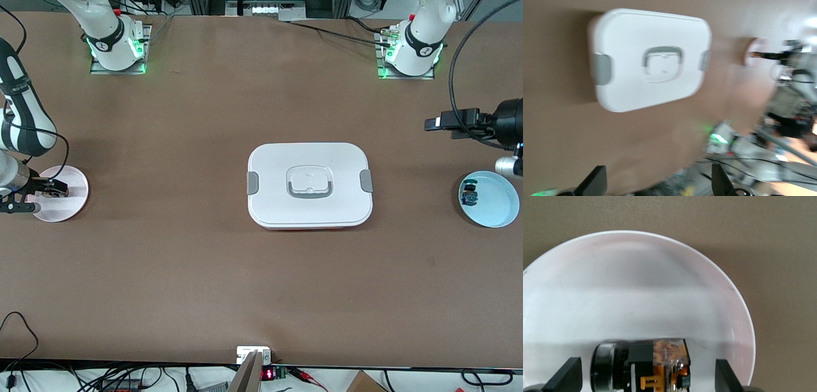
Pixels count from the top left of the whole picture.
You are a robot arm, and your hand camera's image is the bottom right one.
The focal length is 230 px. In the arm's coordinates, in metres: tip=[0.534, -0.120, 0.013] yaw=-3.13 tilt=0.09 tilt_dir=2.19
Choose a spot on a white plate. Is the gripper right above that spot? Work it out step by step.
White plate: pixel (623, 236)
Spot straight below the gripper: (650, 364)
Error right in the picture ≈ -0.015 m
Error up in the picture ≈ 0.090 m
Picture right, in the arm's axes = (cos(yaw), sin(yaw)) = (cos(-3.13), sin(-3.13)) = (-1.000, -0.012)
Picture up, in the arm's axes = (-sin(yaw), cos(yaw)) = (0.012, -1.000)
Move = error right · picture right + error up · picture up = -0.015 · (-1.000, -0.012) + 0.090 · (0.012, -1.000) = (0.016, -0.090) m
Goal = tip + move = (0.534, -0.120) + (0.016, -0.090) = (0.550, -0.210) m
Distance to move = √(0.016² + (-0.090)²) = 0.091 m
Lined up (within 0.02 m)? 0.091 ≥ 0.02, so no
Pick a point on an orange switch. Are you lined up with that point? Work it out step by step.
Orange switch: pixel (643, 370)
Spot straight below the gripper: (650, 364)
Error right in the picture ≈ -0.004 m
Error up in the picture ≈ 0.006 m, after correcting for the viewing angle (in raw pixels, the point is below the landing spot)
Picture right, in the arm's axes = (cos(yaw), sin(yaw)) = (cos(-3.13), sin(-3.13)) = (-1.000, -0.012)
Picture up, in the arm's axes = (-sin(yaw), cos(yaw)) = (0.012, -1.000)
Move = error right · picture right + error up · picture up = -0.004 · (-1.000, -0.012) + 0.006 · (0.012, -1.000) = (0.004, -0.006) m
Goal = tip + move = (0.534, -0.120) + (0.004, -0.006) = (0.538, -0.126) m
Distance to move = √(0.004² + (-0.006)²) = 0.007 m
Lined up (within 0.02 m)? 0.007 < 0.02, so yes
